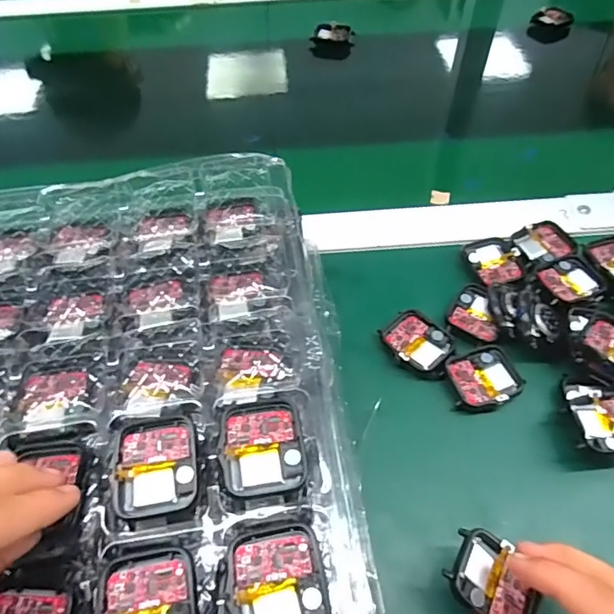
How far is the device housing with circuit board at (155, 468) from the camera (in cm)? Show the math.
Opposite edges: (154, 423), (154, 516)
Actual size ≈ 4.2 cm
Size in pixels = 516 - 423 = 93 px
Focal length ≈ 500 px
Distance from the camera = focal length × actual size / size in pixels = 500 × 4.2 / 93 = 22.6 cm
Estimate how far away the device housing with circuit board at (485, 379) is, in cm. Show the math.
Opposite edges: (455, 405), (524, 383)
Actual size ≈ 4.6 cm
Size in pixels = √((524 - 455)² + (405 - 383)²) = 72 px
Distance from the camera = focal length × actual size / size in pixels = 500 × 4.6 / 72 = 31.9 cm
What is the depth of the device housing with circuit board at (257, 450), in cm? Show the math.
Opposite edges: (263, 404), (263, 495)
Actual size ≈ 4.1 cm
Size in pixels = 495 - 404 = 91 px
Distance from the camera = focal length × actual size / size in pixels = 500 × 4.1 / 91 = 22.5 cm
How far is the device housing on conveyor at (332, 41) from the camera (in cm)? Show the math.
Opposite edges: (309, 40), (353, 40)
Actual size ≈ 5.3 cm
Size in pixels = 353 - 309 = 44 px
Distance from the camera = focal length × actual size / size in pixels = 500 × 5.3 / 44 = 60.2 cm
